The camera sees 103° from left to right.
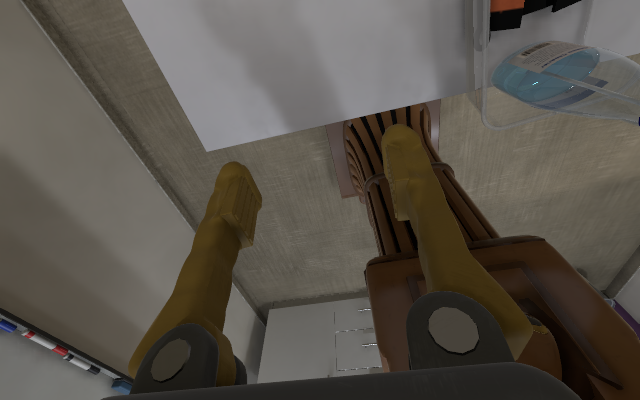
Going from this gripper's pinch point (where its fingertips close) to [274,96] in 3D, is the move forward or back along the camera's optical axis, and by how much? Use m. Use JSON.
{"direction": "forward", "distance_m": 0.262}

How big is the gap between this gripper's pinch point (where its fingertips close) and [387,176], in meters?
0.036

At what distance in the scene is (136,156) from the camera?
1.216 metres

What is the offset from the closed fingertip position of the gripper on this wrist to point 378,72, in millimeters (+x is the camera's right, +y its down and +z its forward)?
(87, -171, 241)

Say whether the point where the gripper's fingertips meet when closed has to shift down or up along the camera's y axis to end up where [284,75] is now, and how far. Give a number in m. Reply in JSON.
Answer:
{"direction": "up", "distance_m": 0.167}

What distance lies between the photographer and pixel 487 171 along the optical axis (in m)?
1.351

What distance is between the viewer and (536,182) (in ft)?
4.568

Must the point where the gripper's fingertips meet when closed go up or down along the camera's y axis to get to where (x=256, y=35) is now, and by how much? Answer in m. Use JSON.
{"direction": "up", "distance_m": 0.207}

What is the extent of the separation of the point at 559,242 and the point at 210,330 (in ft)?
7.464

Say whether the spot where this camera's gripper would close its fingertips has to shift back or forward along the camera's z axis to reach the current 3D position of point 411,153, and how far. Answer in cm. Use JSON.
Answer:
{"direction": "back", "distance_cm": 2.8}

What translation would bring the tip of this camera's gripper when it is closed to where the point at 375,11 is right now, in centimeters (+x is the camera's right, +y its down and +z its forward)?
(7.3, -22.8, 19.7)

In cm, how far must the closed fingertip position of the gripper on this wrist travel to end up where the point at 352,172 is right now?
95.7

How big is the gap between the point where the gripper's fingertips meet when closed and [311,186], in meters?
1.278

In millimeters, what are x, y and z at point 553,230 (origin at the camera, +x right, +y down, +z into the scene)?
(1463, 191, 1612)

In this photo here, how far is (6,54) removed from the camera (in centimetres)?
79.9

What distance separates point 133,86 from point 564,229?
246.9cm

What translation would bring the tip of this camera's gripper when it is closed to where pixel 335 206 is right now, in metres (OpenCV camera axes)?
(0.092, 0.054, 1.362)

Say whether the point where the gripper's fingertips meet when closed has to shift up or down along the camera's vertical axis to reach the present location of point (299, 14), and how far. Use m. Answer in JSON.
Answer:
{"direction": "up", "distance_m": 0.225}

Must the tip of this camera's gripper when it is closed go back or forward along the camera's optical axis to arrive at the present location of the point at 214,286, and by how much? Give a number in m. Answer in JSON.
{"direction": "back", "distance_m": 0.048}

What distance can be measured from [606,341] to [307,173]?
1165 millimetres
